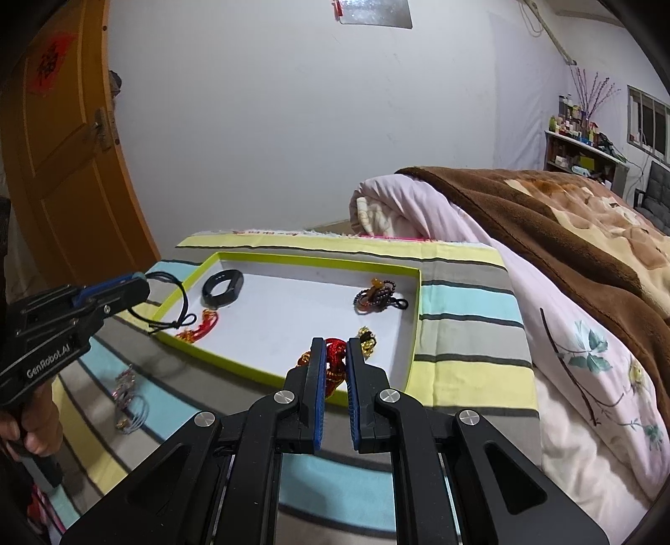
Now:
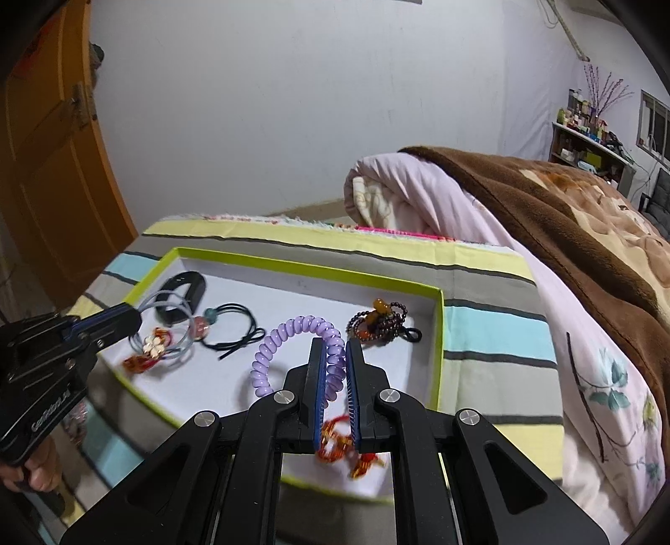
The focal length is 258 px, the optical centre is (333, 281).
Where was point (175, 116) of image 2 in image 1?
[191, 143]
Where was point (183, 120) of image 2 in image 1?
[199, 147]
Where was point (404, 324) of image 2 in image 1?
[395, 295]
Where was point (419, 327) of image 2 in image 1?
[406, 298]
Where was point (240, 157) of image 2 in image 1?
[252, 182]
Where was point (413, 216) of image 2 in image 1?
[409, 227]
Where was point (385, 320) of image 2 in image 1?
[380, 291]
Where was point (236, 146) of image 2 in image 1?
[249, 171]
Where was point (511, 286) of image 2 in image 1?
[483, 270]
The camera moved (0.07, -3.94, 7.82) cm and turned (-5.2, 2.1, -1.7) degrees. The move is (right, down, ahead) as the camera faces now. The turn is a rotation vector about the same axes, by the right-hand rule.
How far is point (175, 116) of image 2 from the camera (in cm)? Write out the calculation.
Match in image 1: (191, 143)
Lens distortion: too large to triangulate
Depth: about 78.9 cm
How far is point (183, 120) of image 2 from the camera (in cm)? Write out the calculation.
Match in image 1: (199, 147)
Lens distortion: too large to triangulate
Depth: about 81.8 cm
